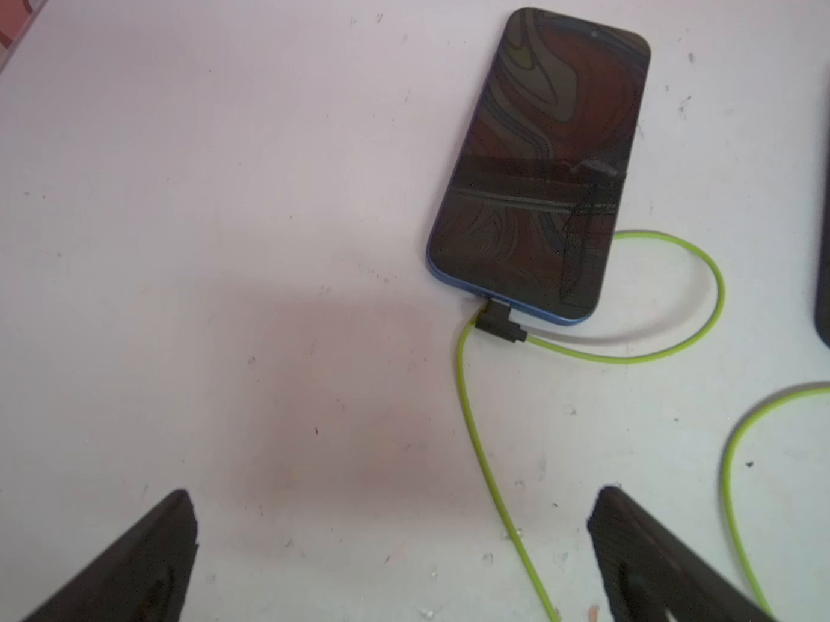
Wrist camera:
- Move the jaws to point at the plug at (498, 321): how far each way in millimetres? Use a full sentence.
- The alignment correction needed for the plug at (498, 321) in the gripper frame is 44 millimetres to the right and 3 millimetres up.
